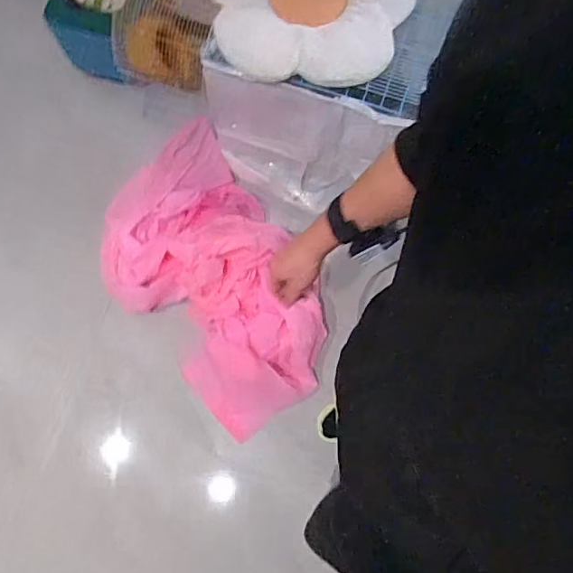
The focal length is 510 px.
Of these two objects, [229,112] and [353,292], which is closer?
[229,112]

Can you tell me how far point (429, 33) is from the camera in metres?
1.15

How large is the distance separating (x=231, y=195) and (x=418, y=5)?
0.66m

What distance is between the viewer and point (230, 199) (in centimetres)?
145.9

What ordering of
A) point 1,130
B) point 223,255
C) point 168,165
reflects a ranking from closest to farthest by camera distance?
1. point 223,255
2. point 168,165
3. point 1,130

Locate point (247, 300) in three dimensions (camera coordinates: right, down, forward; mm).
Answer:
(-106, 38, 1362)

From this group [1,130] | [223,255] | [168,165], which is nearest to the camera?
[223,255]

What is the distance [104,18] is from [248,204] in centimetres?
62.6

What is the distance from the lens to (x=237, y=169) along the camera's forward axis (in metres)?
1.44

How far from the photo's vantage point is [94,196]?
1.86 metres

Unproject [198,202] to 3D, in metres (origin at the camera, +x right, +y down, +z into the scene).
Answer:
(-0.245, -0.232, 1.417)

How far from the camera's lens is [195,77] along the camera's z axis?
1.36 m

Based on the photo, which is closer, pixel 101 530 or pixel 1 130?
pixel 101 530

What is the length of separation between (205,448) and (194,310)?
1.177 feet

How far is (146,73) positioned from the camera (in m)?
1.34

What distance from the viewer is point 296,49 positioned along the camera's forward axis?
1.14 meters

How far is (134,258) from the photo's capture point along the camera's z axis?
1.30 m

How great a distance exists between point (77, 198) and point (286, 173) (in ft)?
2.86

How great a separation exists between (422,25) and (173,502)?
1.29 m

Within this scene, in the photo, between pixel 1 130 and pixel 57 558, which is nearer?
pixel 57 558

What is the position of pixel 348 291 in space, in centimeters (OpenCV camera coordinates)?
(17.4, 1.5, 142.4)

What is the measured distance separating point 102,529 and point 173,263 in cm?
75.1

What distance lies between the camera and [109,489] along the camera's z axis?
4.511 feet
